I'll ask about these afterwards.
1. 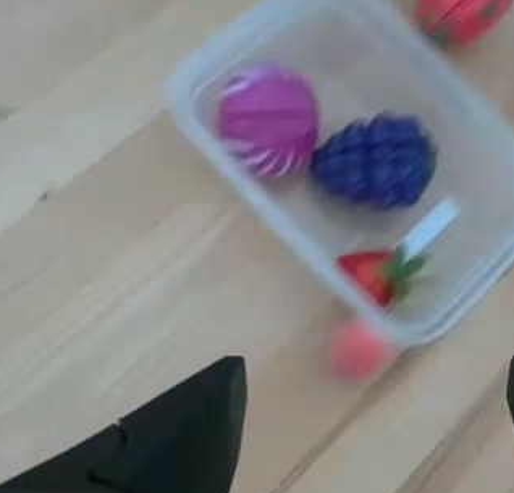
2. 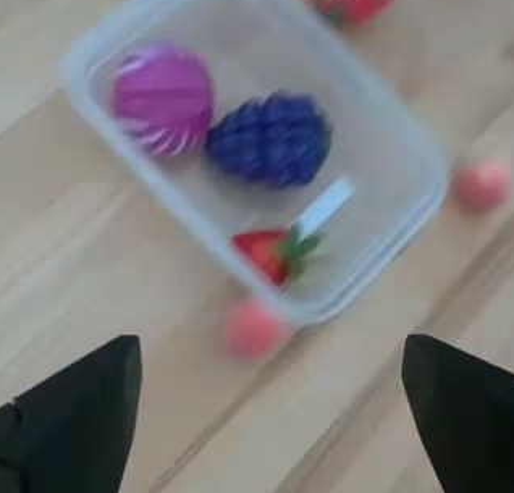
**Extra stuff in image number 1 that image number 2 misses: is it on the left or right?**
left

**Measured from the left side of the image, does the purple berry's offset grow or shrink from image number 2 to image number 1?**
grow

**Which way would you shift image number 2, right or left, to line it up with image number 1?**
right

